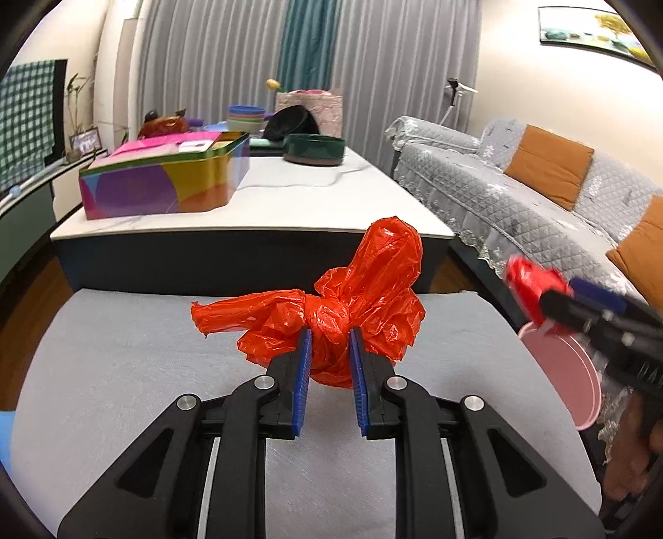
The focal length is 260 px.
<question>Estimate the distance that separates the low white table located at <265, 199> and the grey mat located at <124, 373>.</question>
<answer>11 inches</answer>
<question>I want to know how far the knotted orange-red plastic bag located at <361, 299> is from the camera.</question>
<answer>5 inches</answer>
<question>Does the grey mat located at <124, 373> lie farther from the camera than the low white table located at <265, 199>? Return a boolean.</question>
<answer>false</answer>
<question>How far does the colourful tin box located at <162, 183> lie from the point of view of this shot?</question>
<answer>9 inches</answer>
<question>What depth does the camera see the spot at <494, 140> at?</question>
<answer>55 inches</answer>
